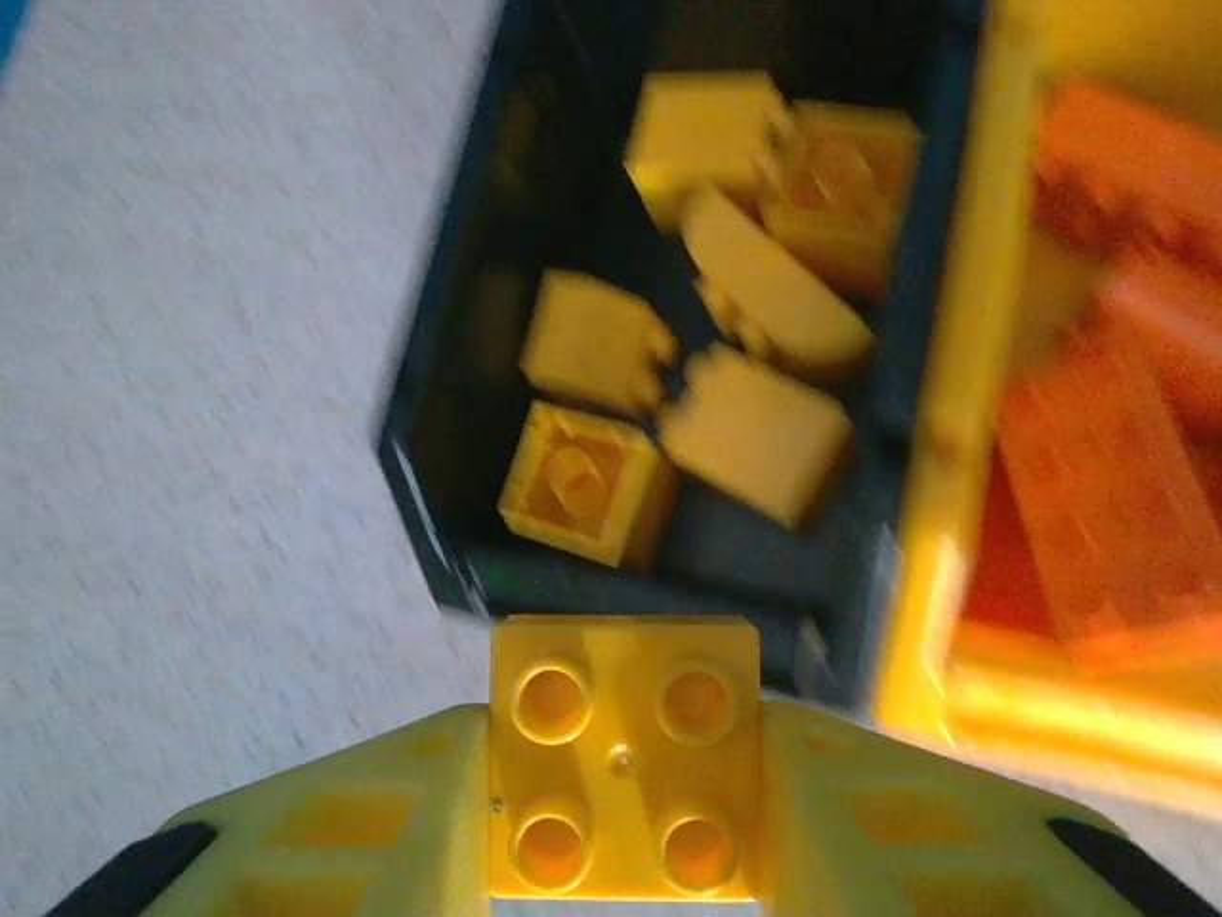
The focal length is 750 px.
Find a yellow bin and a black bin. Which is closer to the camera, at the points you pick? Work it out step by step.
Yellow bin: pixel (1003, 702), depth ≈ 15.3 cm
Black bin: pixel (541, 195), depth ≈ 21.4 cm
Compare the depths: 15.3 < 21.4
Closer: yellow bin
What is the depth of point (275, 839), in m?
0.061
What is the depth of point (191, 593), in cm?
28.5
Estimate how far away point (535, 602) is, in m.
0.198
